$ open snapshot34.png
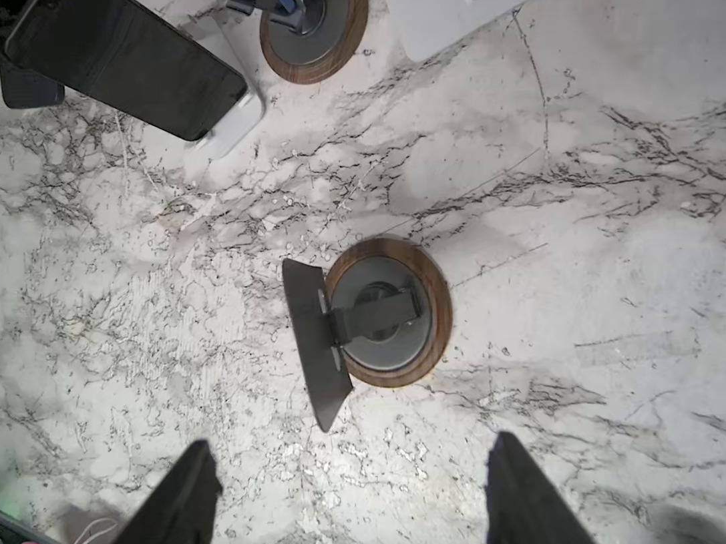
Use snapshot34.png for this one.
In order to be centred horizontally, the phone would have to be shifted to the right.
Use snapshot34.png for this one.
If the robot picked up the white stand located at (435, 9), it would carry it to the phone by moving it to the left in the frame.
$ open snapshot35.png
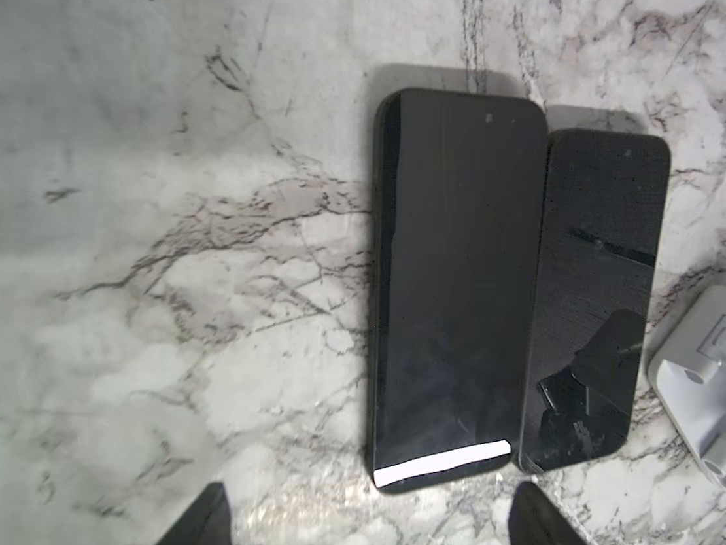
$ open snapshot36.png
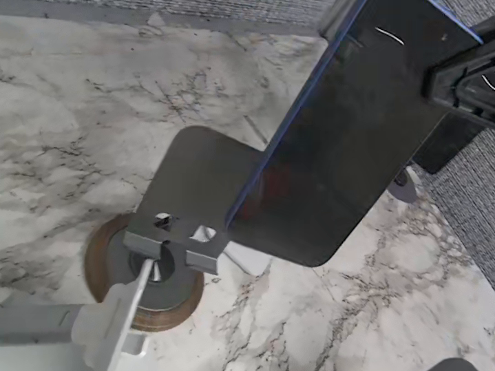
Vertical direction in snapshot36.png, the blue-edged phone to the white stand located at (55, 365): down.
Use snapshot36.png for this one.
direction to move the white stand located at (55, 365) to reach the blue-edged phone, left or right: right
